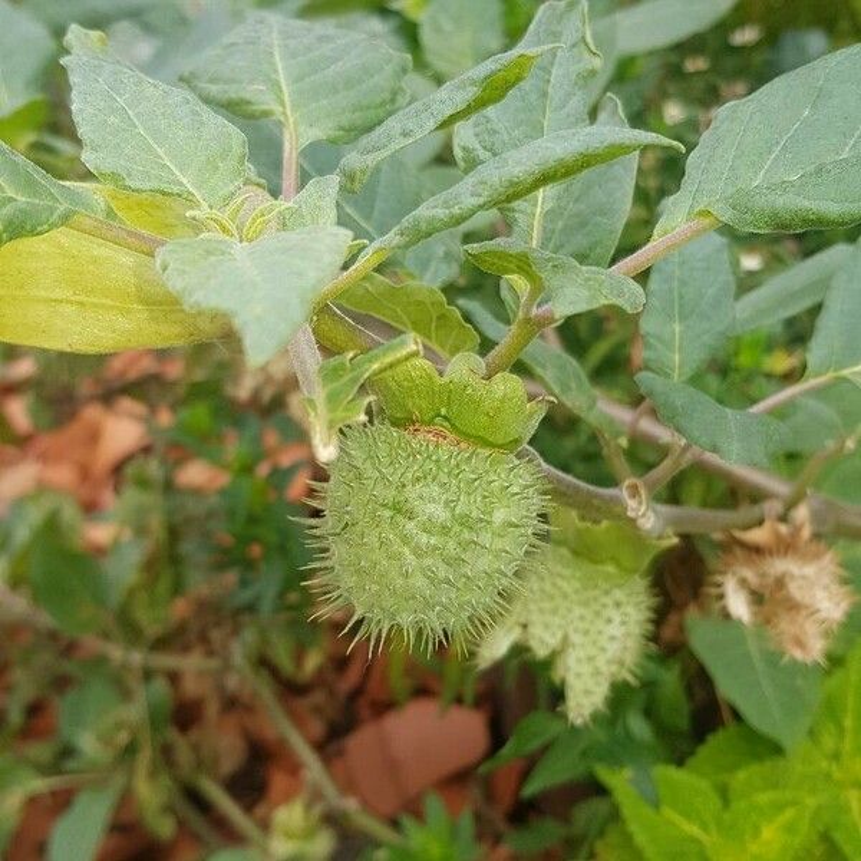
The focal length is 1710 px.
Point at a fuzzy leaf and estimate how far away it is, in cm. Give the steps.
Pixel: (517, 178)
Opposite edges: (365, 253), (666, 138)
Apparent span = √((666 - 365)² + (253 - 138)²) = 322 px
Actual span ≈ 4.8 cm
Depth = focal length × actual span / apparent span = 1710 × 4.8 / 322 = 25.5 cm
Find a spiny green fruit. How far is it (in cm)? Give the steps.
Pixel: (424, 534)
Opposite edges: (314, 580), (544, 491)
Apparent span = √((544 - 314)² + (580 - 491)²) = 247 px
Actual span ≈ 4.1 cm
Depth = focal length × actual span / apparent span = 1710 × 4.1 / 247 = 28.4 cm
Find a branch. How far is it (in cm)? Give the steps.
Pixel: (653, 514)
Opposite edges: (524, 454), (759, 523)
Apparent span = √((759 - 524)² + (523 - 454)²) = 245 px
Actual span ≈ 4.9 cm
Depth = focal length × actual span / apparent span = 1710 × 4.9 / 245 = 34.2 cm
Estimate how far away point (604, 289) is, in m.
0.27
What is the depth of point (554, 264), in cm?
27.4
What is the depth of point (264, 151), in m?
0.36
